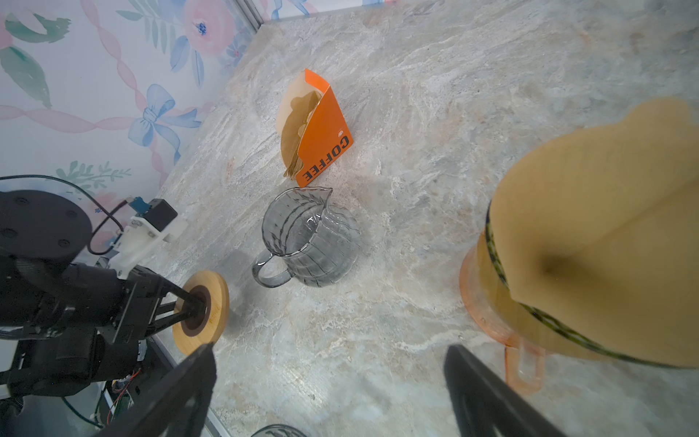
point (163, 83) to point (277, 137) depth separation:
12 centimeters
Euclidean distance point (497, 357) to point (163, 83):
81 centimeters
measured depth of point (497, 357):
23 centimeters
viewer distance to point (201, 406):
8 centimeters
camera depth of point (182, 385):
7 centimeters
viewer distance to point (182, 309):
33 centimeters
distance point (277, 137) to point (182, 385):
46 centimeters
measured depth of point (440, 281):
27 centimeters
